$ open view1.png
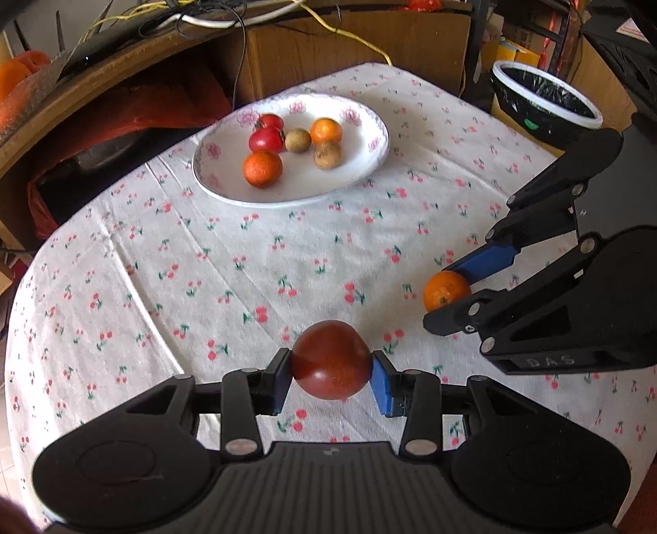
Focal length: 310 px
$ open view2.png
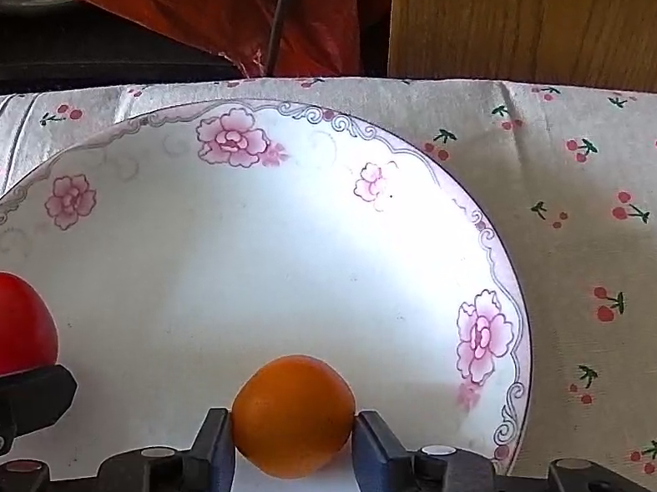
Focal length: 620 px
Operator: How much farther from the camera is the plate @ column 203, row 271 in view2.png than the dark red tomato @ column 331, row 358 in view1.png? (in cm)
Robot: 7.2 centimetres
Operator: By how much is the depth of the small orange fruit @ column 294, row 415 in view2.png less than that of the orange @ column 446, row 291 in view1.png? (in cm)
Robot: 2.9 centimetres
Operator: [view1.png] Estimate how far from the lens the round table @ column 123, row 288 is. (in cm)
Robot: ~21.6 centimetres
